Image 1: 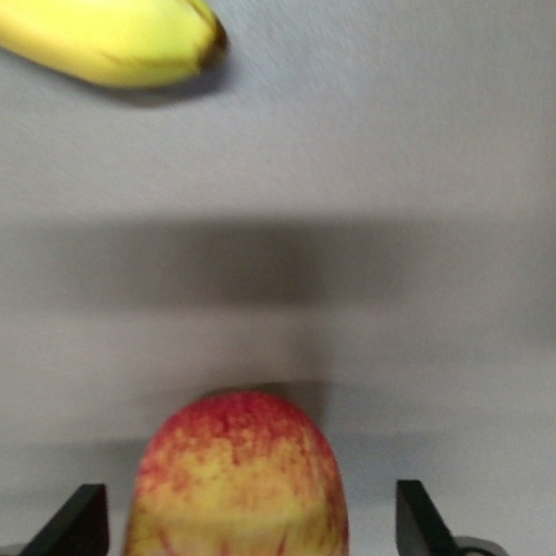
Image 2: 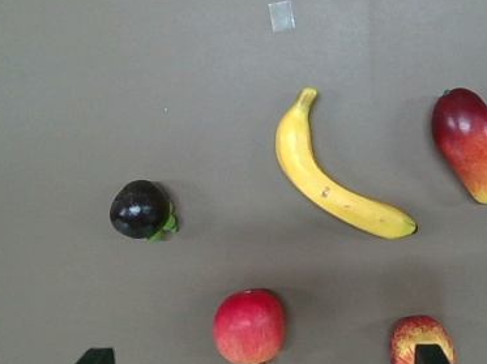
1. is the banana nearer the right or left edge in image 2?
Right.
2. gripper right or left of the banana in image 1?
Right.
